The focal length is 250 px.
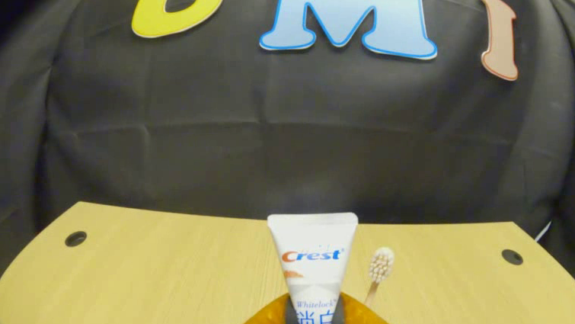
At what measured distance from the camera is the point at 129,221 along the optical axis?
0.424 m

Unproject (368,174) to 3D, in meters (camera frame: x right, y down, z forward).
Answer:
(0.189, 0.029, 0.544)

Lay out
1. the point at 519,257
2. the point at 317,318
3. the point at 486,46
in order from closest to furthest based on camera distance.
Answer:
the point at 317,318
the point at 519,257
the point at 486,46

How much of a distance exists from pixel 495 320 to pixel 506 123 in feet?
1.846

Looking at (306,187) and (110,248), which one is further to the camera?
(306,187)

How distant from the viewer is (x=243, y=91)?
1.726 feet

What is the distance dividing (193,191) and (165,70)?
0.367 meters

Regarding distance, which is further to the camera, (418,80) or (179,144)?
(179,144)

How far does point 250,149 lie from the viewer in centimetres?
55.9

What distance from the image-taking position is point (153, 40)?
508 millimetres

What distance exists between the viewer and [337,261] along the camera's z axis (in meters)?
0.103

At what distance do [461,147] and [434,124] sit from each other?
4.10 inches

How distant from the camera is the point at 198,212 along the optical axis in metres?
0.617

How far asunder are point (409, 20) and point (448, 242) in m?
0.576

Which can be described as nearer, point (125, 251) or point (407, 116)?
point (125, 251)

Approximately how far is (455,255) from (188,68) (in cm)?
74.1

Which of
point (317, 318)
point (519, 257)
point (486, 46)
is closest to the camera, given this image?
point (317, 318)

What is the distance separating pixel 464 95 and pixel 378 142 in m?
0.267

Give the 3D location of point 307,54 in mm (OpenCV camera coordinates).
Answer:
(36, -271, 490)

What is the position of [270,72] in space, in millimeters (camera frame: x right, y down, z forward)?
(-41, -227, 509)

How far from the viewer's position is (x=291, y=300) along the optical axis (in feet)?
0.368

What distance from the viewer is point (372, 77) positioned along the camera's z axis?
0.486 m

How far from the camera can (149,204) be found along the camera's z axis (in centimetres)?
63.2
